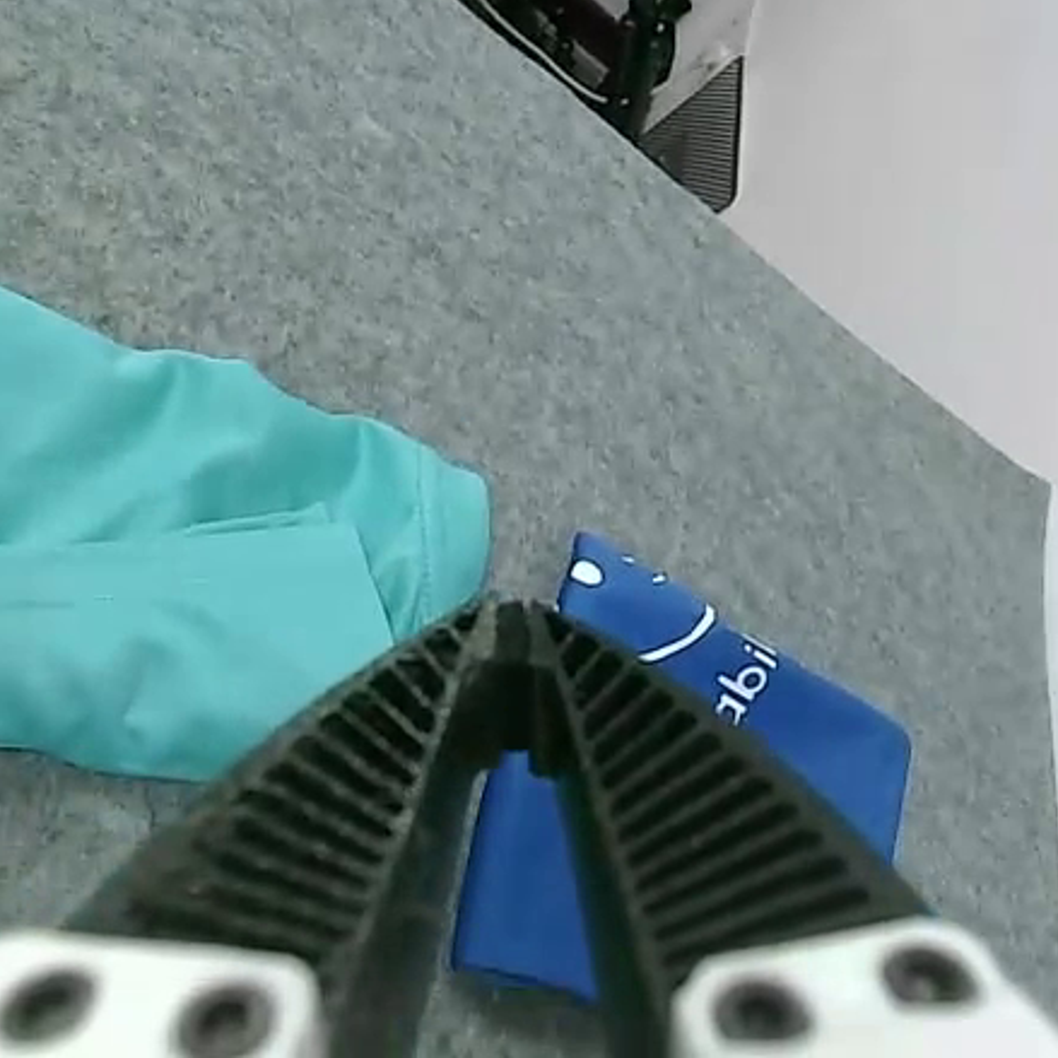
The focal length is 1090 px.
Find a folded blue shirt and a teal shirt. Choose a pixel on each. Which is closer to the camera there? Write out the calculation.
Folded blue shirt: at (825, 760), depth ≈ 45.0 cm
Teal shirt: at (136, 579), depth ≈ 31.0 cm
Comparison: 31.0 < 45.0
Closer to the camera: teal shirt
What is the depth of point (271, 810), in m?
0.095
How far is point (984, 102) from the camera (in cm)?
102.8
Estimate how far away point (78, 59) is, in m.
0.377
